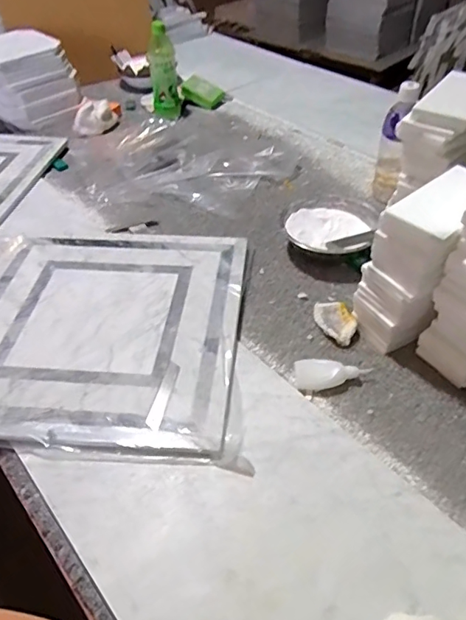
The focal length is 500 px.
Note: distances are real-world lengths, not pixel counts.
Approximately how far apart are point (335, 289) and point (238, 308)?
0.164m

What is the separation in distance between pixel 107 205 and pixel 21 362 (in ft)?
1.366

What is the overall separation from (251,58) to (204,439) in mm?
1317

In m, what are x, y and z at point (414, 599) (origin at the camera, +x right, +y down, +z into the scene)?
(0.164, 0.263, 0.450)

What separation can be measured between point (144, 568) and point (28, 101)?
113.1 cm

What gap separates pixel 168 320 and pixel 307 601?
0.394 metres

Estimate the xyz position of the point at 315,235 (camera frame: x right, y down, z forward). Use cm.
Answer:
(13.9, -12.6, 83.7)

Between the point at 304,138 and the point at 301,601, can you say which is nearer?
the point at 301,601

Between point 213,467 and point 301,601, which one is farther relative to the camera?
point 213,467

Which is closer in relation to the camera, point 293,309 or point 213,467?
point 213,467

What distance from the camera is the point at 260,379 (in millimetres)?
641

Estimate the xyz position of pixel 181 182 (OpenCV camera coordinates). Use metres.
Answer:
(-0.104, -0.259, 1.004)

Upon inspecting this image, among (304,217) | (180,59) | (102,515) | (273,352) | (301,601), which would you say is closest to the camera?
(301,601)

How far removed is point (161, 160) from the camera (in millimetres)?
1019

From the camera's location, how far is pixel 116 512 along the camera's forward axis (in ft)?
1.729

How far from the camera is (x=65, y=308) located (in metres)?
0.732

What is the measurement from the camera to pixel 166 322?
2.317 feet

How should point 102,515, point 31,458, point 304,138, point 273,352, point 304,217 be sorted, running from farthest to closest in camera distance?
point 304,138 > point 304,217 > point 273,352 > point 31,458 > point 102,515

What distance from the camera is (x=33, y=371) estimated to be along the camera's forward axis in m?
0.647

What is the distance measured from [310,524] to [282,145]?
844 mm

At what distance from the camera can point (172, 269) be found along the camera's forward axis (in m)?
0.793

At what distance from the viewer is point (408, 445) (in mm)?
581

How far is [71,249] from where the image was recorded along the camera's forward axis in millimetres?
843
